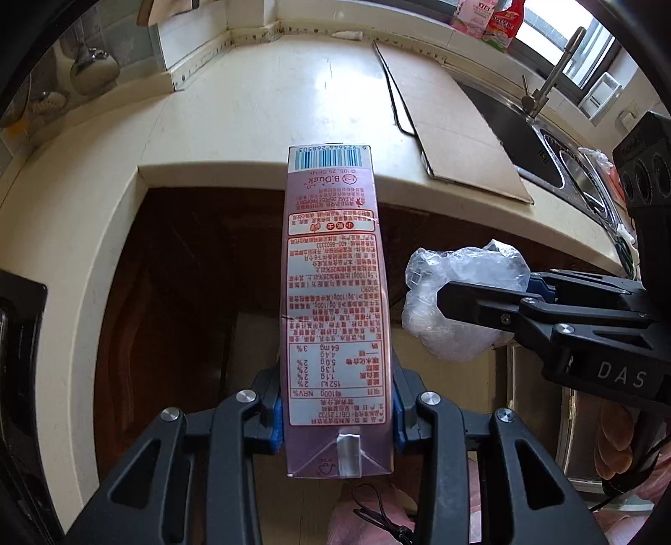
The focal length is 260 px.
What depth would a depth sensor at the camera report for the point at (x=371, y=472)? A rough figure will do. Don't use digits.
Answer:
Sixty-six millimetres.
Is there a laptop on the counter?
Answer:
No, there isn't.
Could you tell me how far apart the point at (x=284, y=103) and the point at (x=482, y=308) really are? A rough figure will do. Don't use digits.
Answer:
Three hundred nine millimetres.
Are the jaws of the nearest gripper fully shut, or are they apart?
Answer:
They are partly open, with a carton between them.
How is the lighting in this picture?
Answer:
It is fairly bright, with daylight coming through the window and a darker area below the counter.
Compute the depth of the cream counter located at (x=251, y=105) in camera coordinates. A rough figure will do. Don't use digits.
Answer:
Two hundred fifty-one millimetres.
Estimate how far from the lens the strawberry milk carton located at (x=333, y=302) is. A rough figure will do. Don't use digits.
Answer:
Eighty-two millimetres.
